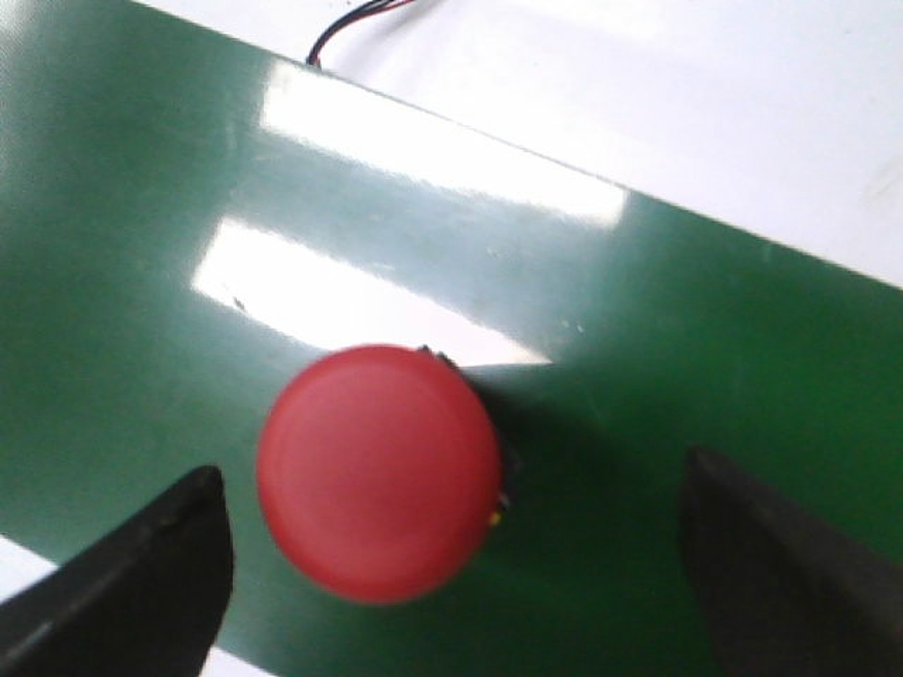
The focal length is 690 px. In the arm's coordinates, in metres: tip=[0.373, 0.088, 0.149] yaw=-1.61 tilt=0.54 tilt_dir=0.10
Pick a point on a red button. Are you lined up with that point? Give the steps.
Red button: at (381, 464)
Spot straight below the gripper: (464, 512)
Offset right in the image ~ -0.011 m
Offset up in the image ~ 0.009 m
Image right, in the arm's axes = (cos(yaw), sin(yaw)) = (cos(-1.61), sin(-1.61)) = (-0.039, -0.999)
Image up, in the arm's axes = (-sin(yaw), cos(yaw)) = (0.999, -0.039)
Move = offset right * image right + offset up * image up = -0.011 * (-0.039, -0.999) + 0.009 * (0.999, -0.039) = (0.009, 0.011) m
Goal = tip + move = (0.373, 0.088) + (0.009, 0.011) = (0.382, 0.099) m
Length of the move = sqrt(0.009**2 + 0.011**2) = 0.014 m
Lined up (within 0.02 m)? 0.014 < 0.02, so yes
